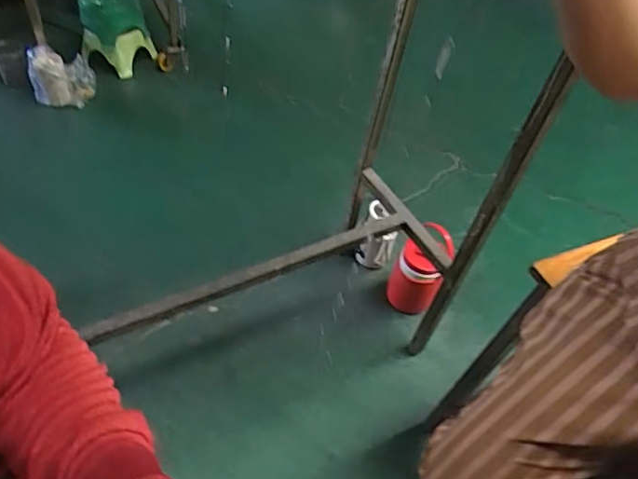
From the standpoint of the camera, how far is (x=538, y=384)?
0.696m

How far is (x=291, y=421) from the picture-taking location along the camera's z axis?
1268 millimetres

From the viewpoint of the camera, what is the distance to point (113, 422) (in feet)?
1.023

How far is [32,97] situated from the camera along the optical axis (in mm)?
1613

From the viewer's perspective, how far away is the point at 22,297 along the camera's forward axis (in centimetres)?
32.1

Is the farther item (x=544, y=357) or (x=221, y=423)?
(x=221, y=423)

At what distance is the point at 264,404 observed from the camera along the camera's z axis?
4.211ft

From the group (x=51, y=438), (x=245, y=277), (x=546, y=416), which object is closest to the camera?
(x=51, y=438)

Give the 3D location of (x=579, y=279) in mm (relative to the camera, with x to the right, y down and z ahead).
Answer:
(337, 51, 721)

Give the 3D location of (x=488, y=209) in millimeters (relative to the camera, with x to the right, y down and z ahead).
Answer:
(324, -58, 1057)

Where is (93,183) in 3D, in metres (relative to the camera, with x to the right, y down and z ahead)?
(-0.757, -0.189, 1.782)

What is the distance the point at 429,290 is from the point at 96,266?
3.788ft

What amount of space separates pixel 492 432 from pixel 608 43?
528 millimetres

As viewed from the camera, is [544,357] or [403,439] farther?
[403,439]

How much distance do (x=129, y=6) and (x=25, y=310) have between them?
1531mm

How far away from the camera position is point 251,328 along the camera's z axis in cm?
148.0

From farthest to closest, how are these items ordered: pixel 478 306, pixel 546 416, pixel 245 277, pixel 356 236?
pixel 478 306 > pixel 356 236 > pixel 245 277 > pixel 546 416

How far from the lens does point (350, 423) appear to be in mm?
1284

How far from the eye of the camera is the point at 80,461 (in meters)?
0.292

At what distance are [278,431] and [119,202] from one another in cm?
102.9

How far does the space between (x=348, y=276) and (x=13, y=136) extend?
117.6 cm

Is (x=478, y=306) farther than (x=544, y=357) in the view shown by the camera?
Yes

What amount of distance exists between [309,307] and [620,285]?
39.19 inches
